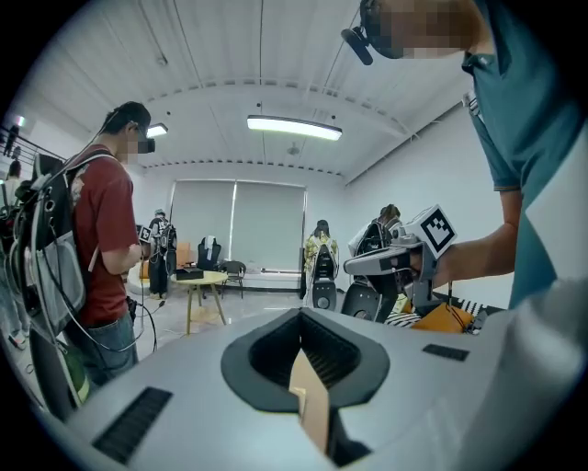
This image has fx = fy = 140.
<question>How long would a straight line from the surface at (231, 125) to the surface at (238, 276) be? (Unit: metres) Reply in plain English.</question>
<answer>Straight-line distance, the surface at (231, 125) to the surface at (238, 276): 2.749 metres.</answer>
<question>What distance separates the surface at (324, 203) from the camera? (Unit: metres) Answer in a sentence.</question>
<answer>From where the picture was taken, the surface at (324, 203) is about 3.265 metres away.</answer>
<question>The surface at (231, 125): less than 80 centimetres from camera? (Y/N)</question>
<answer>N</answer>
